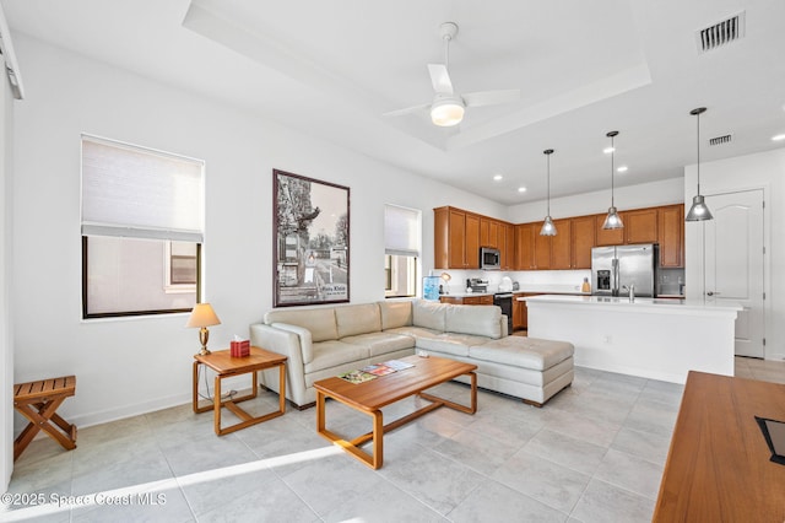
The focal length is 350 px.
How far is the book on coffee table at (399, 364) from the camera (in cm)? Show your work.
Endpoints: (382, 364), (413, 364)
Real size ≈ 27.2 cm
Apparent size = 413 − 382 = 31 px
Depth = focal length × real size ÷ apparent size = 350 × 27.2 ÷ 31 = 307.1 cm
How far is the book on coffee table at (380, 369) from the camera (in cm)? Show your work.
Endpoints: (362, 369), (395, 370)
Real size ≈ 28.3 cm
Apparent size = √((395 − 362)² + (370 − 369)²) = 33 px
Depth = focal length × real size ÷ apparent size = 350 × 28.3 ÷ 33 = 300.2 cm
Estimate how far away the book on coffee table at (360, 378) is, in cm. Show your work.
Endpoints: (339, 377), (377, 377)
Real size ≈ 30.1 cm
Apparent size = 377 − 339 = 38 px
Depth = focal length × real size ÷ apparent size = 350 × 30.1 ÷ 38 = 277.2 cm
